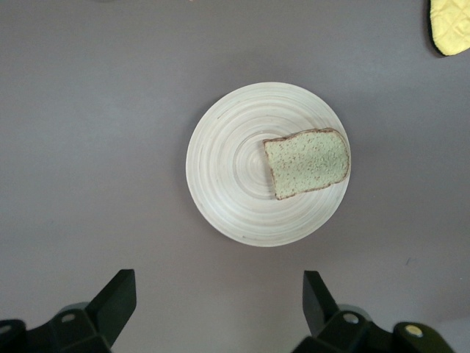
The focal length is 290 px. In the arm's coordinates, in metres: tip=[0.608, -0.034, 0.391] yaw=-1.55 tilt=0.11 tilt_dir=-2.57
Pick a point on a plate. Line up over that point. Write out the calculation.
Plate: pixel (230, 185)
Spot straight below the gripper: (220, 176)
Gap right in the picture ~ 0.020 m
Gap up in the picture ~ -0.019 m
Picture right, in the arm's axes = (cos(yaw), sin(yaw)) = (cos(-1.55), sin(-1.55)) = (0.021, -1.000)
Picture up, in the arm's axes = (-sin(yaw), cos(yaw)) = (1.000, 0.021)
Move = gap right * picture right + gap up * picture up = 0.020 * (0.021, -1.000) + (-0.019) * (1.000, 0.021) = (-0.019, -0.020) m
Goal = tip + move = (0.608, -0.034) + (-0.019, -0.020) = (0.589, -0.054) m
Distance to move = sqrt((-0.019)**2 + (-0.020)**2) = 0.028 m
Lined up to begin with (within 0.02 m)? 0.028 >= 0.02, so no
